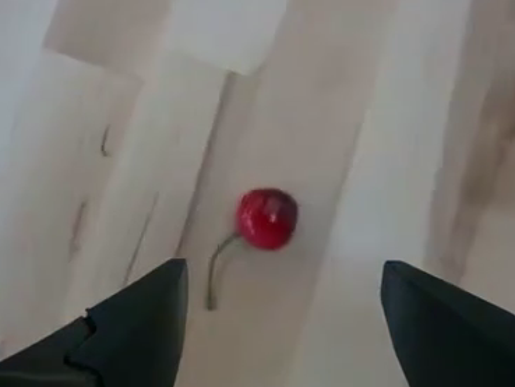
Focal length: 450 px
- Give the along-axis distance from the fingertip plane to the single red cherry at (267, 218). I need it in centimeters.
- For the fingertips to be even with the single red cherry at (267, 218), the arm must advance 5.1 centimeters.
